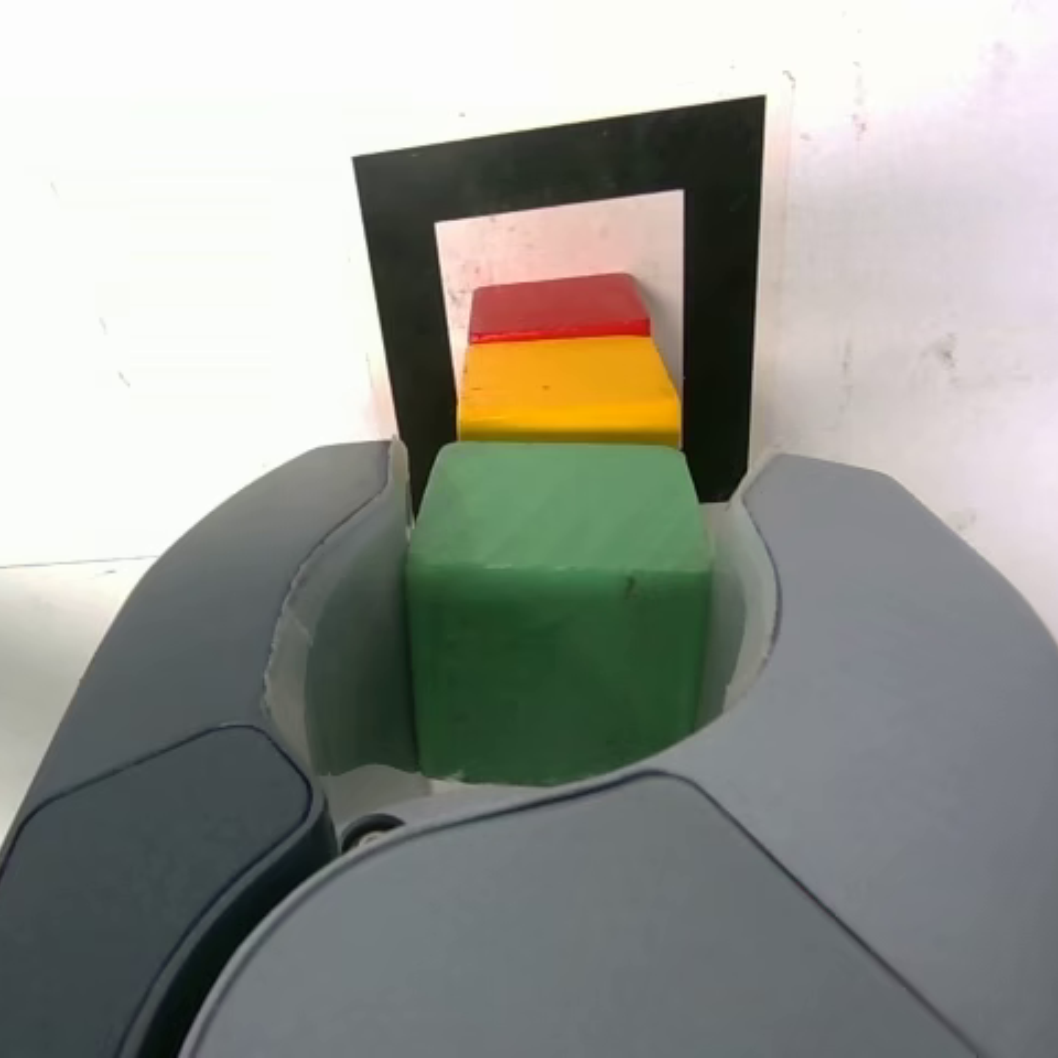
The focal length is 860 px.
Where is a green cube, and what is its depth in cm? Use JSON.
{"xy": [556, 556], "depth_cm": 11.0}
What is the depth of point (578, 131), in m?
0.20
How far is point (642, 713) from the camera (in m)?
0.11
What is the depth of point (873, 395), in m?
0.23
